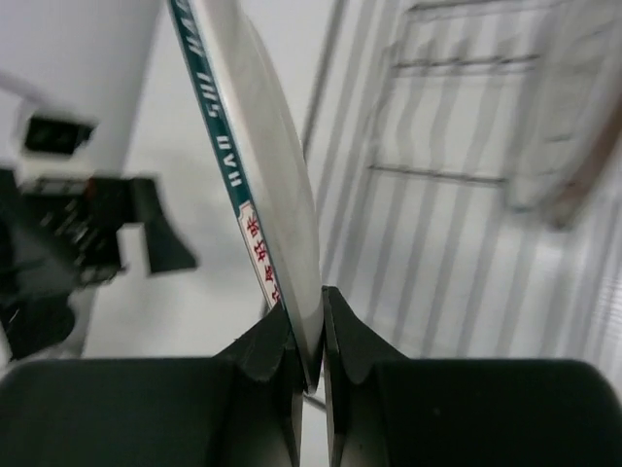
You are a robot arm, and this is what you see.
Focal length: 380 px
<question>Any idea how far the spot at (70, 195) is from the spot at (366, 347) in m?</question>
<answer>0.346</answer>
<question>Any idea how far the spot at (425, 73) is from the spot at (556, 276) in m?</question>
<answer>0.238</answer>
<question>Any idea how far the spot at (455, 15) is from the spot at (127, 246) in m?</question>
<answer>0.586</answer>
<question>Is the spot at (127, 246) or is the spot at (70, 195) the farther one from the camera?</question>
<answer>spot at (127, 246)</answer>
<question>What distance is the spot at (366, 347) from the camera at in m?</question>
<answer>0.085</answer>
